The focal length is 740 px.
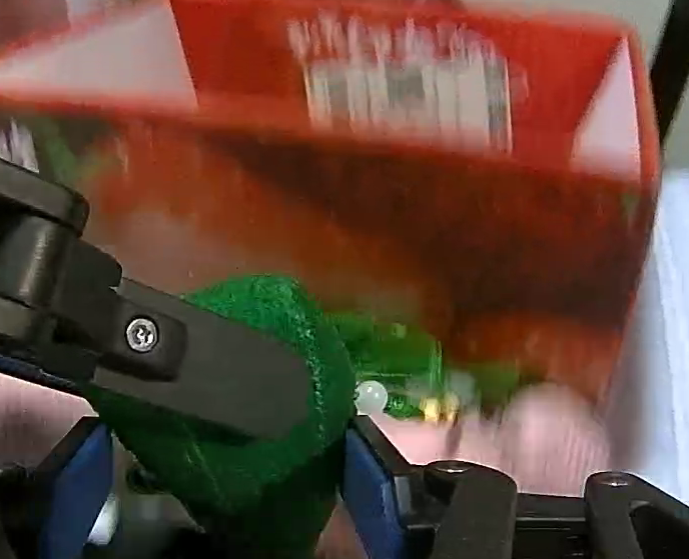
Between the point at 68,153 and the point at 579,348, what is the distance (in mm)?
205

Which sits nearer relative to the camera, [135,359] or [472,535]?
[472,535]

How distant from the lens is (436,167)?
22.9cm

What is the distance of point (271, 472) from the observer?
0.128 m

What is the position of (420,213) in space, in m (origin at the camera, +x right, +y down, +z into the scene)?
(0.024, -0.021, 0.239)

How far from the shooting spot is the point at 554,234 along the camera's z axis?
0.742 feet

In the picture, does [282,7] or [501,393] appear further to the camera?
[282,7]

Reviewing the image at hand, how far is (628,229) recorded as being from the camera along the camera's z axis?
0.712ft

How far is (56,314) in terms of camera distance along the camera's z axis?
0.305 feet

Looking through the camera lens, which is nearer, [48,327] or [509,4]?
[48,327]

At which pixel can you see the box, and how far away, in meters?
(361, 178), 0.240 meters

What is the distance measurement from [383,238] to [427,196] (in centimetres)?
2.3

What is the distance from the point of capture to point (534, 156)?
0.217 meters

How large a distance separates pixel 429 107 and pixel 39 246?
0.383 meters

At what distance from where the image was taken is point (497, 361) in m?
0.257

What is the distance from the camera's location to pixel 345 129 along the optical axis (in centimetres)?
23.4

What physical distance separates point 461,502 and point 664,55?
3.297 ft

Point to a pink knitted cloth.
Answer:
(511, 438)

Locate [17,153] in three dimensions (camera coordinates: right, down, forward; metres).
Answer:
(-0.136, -0.053, 0.289)
